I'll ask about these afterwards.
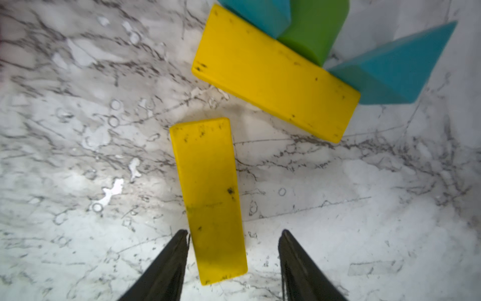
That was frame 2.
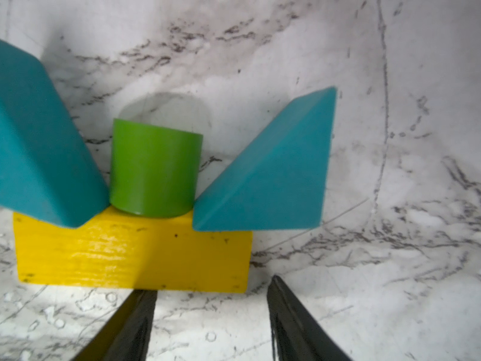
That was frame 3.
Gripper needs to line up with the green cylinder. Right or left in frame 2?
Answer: right
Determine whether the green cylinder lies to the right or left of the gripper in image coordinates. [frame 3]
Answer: left
